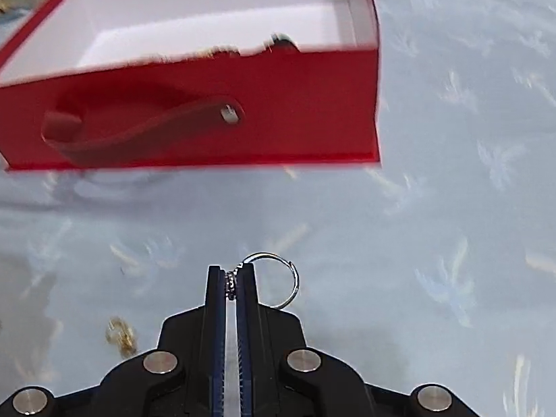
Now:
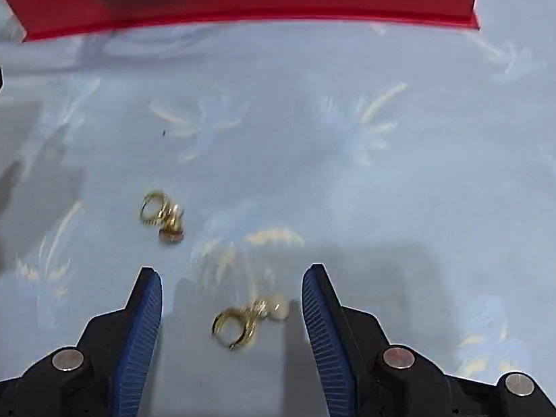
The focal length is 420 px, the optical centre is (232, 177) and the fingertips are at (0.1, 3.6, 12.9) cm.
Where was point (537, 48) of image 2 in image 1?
[433, 174]
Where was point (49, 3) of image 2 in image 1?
[25, 143]
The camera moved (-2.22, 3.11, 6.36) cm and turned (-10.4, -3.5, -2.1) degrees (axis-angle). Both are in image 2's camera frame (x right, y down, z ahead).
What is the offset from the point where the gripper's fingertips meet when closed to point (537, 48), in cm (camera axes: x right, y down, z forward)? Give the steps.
Same point in image 1: (433, 174)
Lens distortion: too large to triangulate
Depth by eye ≈ 18.5 cm
Right of the camera ≈ 17.5 cm
Down from the camera ≈ -7.4 cm
From the fingertips = (right, down, depth) − fingertips = (17.5, -7.4, 18.5) − (0.1, 3.6, 12.9) = (17.4, -11.0, 5.6) cm
Between the fingers? no
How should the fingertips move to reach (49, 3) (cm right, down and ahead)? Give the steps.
Same point in image 1: (25, 143)
Lens distortion: too large to triangulate
Depth by eye ≈ 26.2 cm
Right of the camera ≈ -13.1 cm
Down from the camera ≈ -12.5 cm
From the fingertips = (right, down, depth) − fingertips = (-13.1, -12.5, 26.2) − (0.1, 3.6, 12.9) = (-13.2, -16.1, 13.3) cm
Between the fingers? no
